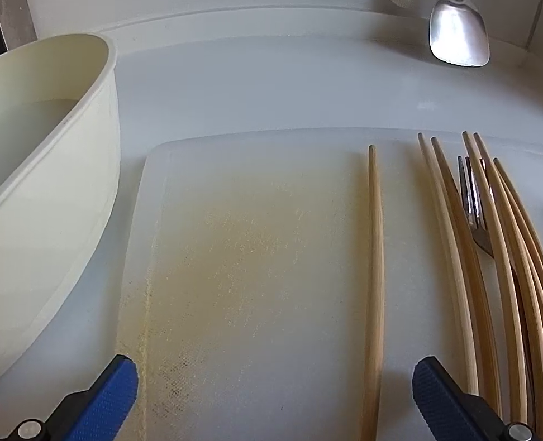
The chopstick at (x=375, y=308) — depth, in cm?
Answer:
13 centimetres.
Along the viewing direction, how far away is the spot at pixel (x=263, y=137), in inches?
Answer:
8 inches.
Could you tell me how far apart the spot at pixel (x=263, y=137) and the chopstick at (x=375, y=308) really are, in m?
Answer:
~0.13 metres
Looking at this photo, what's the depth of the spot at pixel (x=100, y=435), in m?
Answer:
The camera is 0.07 metres from the spot at pixel (x=100, y=435).
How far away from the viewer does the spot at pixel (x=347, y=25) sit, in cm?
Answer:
Around 39 centimetres.
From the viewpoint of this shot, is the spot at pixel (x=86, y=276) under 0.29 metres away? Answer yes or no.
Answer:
Yes
